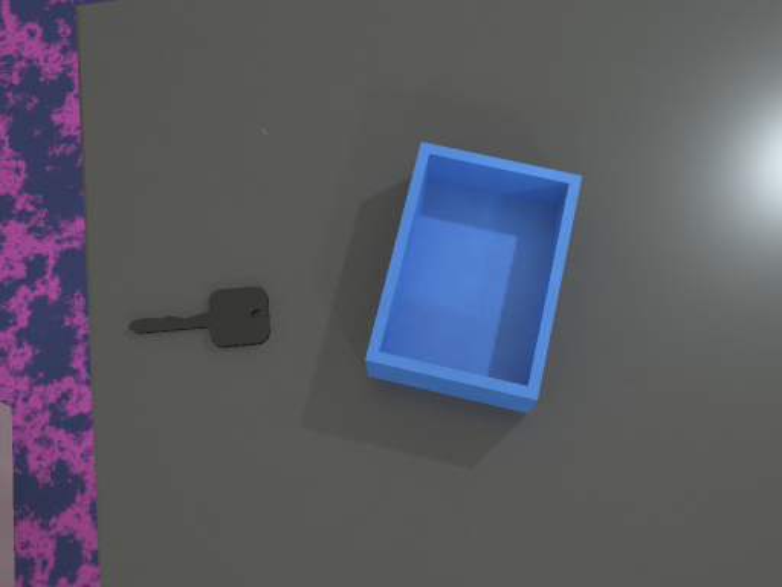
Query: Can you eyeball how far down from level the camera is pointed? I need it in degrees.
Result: 73
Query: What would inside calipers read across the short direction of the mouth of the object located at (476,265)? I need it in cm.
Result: 5.6
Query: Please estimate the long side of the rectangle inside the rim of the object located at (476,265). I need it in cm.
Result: 8.2
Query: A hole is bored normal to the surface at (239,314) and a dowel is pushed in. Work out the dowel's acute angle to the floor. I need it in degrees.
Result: 90
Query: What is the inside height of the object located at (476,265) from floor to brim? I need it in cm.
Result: 2.4
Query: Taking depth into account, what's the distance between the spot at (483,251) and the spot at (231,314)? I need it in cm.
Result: 10.5
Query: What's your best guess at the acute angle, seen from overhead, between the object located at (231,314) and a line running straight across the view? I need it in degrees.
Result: 5
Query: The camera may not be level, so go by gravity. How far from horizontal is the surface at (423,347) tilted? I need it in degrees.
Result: 0
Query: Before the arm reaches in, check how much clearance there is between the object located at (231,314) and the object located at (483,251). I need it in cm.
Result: 4.3
